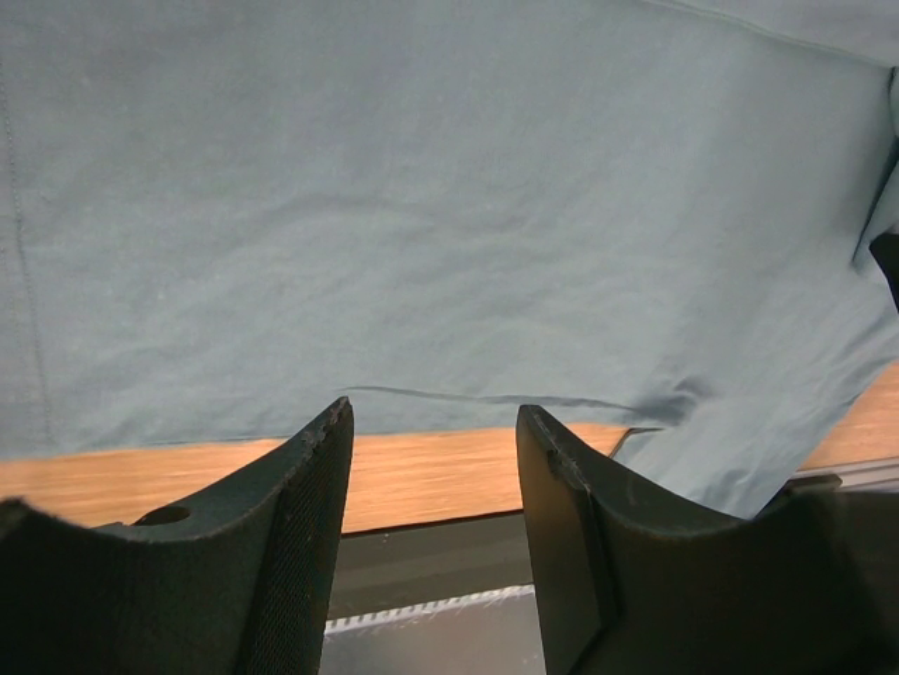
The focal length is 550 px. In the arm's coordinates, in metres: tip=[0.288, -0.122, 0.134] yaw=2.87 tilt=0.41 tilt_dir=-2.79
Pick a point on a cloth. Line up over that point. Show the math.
Cloth: pixel (441, 211)
Where the gripper would land: (349, 224)
Gap right in the image ≈ 0.042 m
Gap up in the image ≈ 0.000 m
Image right, in the arm's axes = (cos(yaw), sin(yaw)) = (cos(2.87), sin(2.87)) = (-0.963, 0.268)
Image up, in the arm's axes = (-sin(yaw), cos(yaw)) = (-0.268, -0.963)
Move = gap right * image right + gap up * image up = 0.042 * (-0.963, 0.268) + 0.000 * (-0.268, -0.963) = (-0.040, 0.011) m
Target = tip + move = (0.288, -0.122) + (-0.040, 0.011) = (0.248, -0.111) m
Distance to move = sqrt((-0.040)^2 + 0.011^2) = 0.041 m
Lined up to begin with (within 0.02 m)? 0.041 >= 0.02, so no
